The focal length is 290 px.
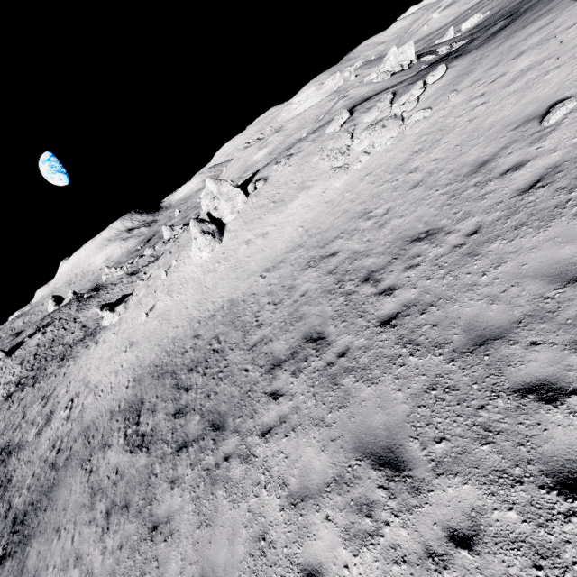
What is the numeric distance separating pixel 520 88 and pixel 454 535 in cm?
1181

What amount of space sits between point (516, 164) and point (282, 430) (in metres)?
8.62

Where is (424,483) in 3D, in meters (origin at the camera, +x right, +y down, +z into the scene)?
(1.88, 2.70, 3.99)

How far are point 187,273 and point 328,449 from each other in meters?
19.2

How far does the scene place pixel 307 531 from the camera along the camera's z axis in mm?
4844

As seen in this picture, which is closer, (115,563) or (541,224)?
(541,224)

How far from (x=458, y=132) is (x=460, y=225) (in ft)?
16.9

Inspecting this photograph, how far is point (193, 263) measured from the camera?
2244 centimetres

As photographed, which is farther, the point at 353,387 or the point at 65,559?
the point at 65,559

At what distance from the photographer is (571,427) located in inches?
130

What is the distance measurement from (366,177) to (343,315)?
8.31m

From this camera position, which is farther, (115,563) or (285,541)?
(115,563)

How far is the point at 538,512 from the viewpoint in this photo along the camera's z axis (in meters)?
3.04

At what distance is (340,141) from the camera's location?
677 inches

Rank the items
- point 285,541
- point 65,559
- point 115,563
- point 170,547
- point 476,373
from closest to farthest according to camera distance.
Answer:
point 476,373
point 285,541
point 170,547
point 115,563
point 65,559

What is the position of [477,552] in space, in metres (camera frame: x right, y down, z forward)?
(2.09, 2.92, 3.20)

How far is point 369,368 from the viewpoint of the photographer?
6266mm

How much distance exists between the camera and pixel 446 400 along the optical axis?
4.55 m

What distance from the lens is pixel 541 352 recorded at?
404cm

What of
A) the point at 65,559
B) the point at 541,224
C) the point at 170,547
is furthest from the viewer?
the point at 65,559

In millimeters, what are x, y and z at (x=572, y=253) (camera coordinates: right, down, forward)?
(4522, -554, 4602)

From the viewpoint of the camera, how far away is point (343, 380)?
659 cm

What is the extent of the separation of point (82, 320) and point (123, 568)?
4626 cm
